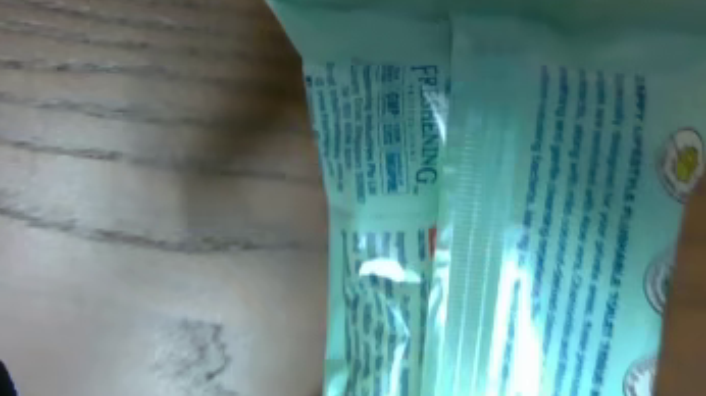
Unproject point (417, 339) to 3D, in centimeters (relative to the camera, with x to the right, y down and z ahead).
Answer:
(1.1, 2.4, 11.4)

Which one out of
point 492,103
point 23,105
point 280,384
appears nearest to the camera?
point 492,103

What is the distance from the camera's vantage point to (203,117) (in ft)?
0.43

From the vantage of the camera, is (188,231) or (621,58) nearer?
(621,58)

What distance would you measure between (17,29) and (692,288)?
0.483 ft

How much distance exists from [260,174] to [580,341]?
0.07m

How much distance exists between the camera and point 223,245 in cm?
14.1

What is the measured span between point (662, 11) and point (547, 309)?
0.05 meters

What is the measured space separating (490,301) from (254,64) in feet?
0.20

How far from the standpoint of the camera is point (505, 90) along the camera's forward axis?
100mm

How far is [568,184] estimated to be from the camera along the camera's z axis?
4.00 inches

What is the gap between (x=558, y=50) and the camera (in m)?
0.10

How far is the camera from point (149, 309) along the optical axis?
5.79 inches

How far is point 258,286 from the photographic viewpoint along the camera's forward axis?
0.473 feet

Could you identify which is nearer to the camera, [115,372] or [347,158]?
[347,158]

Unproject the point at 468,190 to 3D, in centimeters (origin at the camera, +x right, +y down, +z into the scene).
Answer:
(1.9, -0.1, 10.4)

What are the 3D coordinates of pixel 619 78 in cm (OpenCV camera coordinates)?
(4.2, -1.9, 10.0)

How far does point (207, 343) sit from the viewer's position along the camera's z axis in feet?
0.49

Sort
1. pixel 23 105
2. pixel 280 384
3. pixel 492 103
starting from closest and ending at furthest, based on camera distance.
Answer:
pixel 492 103 < pixel 23 105 < pixel 280 384

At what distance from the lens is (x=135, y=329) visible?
14.9 centimetres

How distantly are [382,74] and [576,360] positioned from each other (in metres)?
0.06

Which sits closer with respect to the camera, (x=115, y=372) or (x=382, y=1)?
(x=382, y=1)

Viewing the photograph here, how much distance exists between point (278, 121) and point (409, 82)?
0.122 feet
